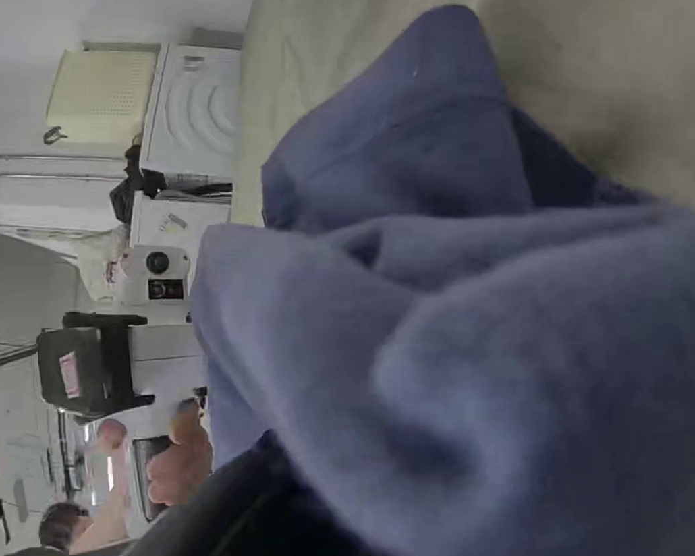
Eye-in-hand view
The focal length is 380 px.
From this vantage point, how far off is the spot at (3, 294)? Give it in m. Just the number. 3.88
What's the z-distance of the spot at (233, 97) from the camera? Give it in m. Just the number. 1.27
Please compute the straight-line distance between the spot at (46, 289) and the spot at (135, 239). Give it in m. Just the number. 5.09
the camera and the spot at (13, 384) less than 2.9 m apart? Write 1 for yes and 0 for no. 0
distance from camera to the spot at (135, 239)? Give it in m. Just the number. 1.14
Give me the direct distance from the spot at (3, 294) to the spot at (233, 97). Give it in m. Just the number. 5.15
Which has more distance from the camera: the spot at (7, 32) or the spot at (46, 289)? spot at (46, 289)
How far off is the spot at (64, 146) from whoever took this picture? Give it in m. Just the number. 1.75
